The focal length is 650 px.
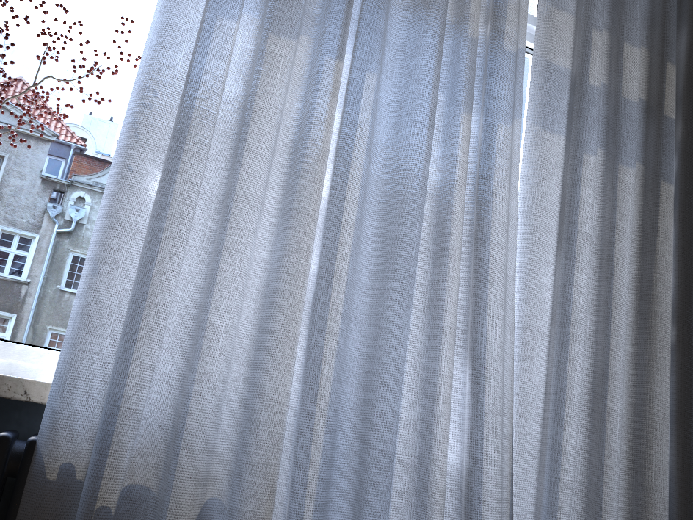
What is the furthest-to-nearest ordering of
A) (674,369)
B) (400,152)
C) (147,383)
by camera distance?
(674,369), (400,152), (147,383)

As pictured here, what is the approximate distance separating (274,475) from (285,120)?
698mm

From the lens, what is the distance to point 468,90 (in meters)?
1.45

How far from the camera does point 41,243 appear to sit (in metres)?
1.49

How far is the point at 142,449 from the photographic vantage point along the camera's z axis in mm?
1124

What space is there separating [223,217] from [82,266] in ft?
1.60

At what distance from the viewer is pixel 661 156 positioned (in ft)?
5.50

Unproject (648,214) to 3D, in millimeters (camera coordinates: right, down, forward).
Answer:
(768, -115, 1650)

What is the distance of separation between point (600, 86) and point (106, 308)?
1.29m

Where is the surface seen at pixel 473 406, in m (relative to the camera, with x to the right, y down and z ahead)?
(0.25, 0.29, 1.30)

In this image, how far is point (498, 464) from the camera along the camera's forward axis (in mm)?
1292

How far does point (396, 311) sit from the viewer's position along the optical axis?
1.28 meters

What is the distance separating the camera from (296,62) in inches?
54.4

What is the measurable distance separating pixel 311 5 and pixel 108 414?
94 cm

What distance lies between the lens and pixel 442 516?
1215 millimetres

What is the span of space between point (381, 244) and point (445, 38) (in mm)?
537

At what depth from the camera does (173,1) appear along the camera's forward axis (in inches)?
50.9

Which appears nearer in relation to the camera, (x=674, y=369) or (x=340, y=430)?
(x=340, y=430)

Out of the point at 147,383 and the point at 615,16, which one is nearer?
the point at 147,383

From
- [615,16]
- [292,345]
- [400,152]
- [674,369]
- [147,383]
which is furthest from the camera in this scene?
[615,16]

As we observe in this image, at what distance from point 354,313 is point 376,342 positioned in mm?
74

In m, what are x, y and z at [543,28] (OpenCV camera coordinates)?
(0.51, -0.59, 1.67)

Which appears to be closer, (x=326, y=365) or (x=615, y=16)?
(x=326, y=365)
